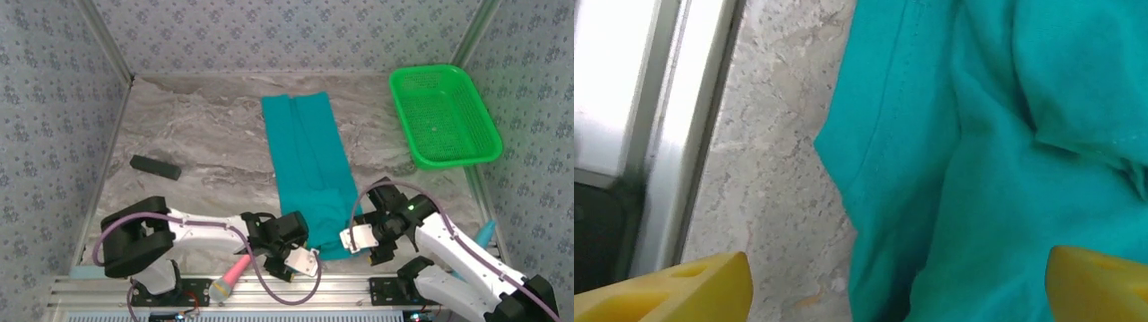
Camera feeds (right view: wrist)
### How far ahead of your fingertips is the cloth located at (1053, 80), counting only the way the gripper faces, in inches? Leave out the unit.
1.7

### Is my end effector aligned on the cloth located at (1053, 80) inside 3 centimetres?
No

